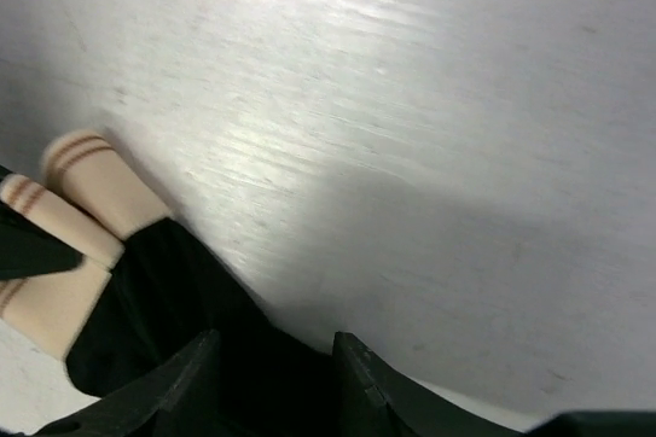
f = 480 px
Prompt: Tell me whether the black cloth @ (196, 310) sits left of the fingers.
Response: Yes

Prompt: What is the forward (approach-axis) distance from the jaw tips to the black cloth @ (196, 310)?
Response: Approx. 0.6 centimeters.

